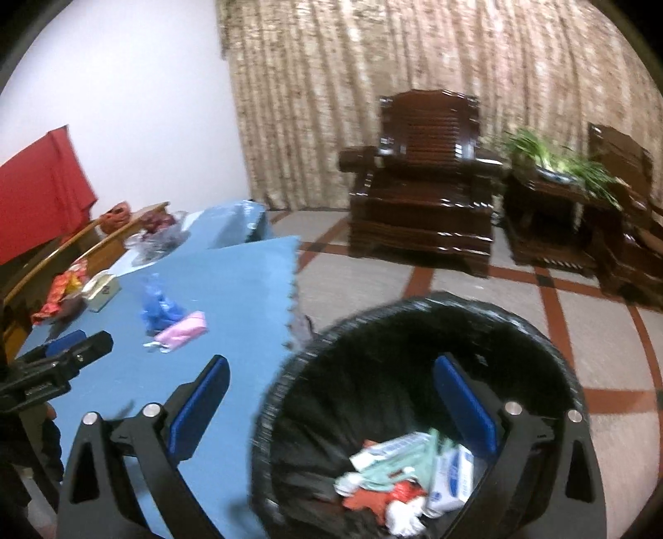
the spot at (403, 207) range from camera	1191 millimetres
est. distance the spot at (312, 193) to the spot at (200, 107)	1435 millimetres
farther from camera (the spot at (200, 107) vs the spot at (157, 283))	The spot at (200, 107)
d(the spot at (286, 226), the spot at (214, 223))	1273 millimetres
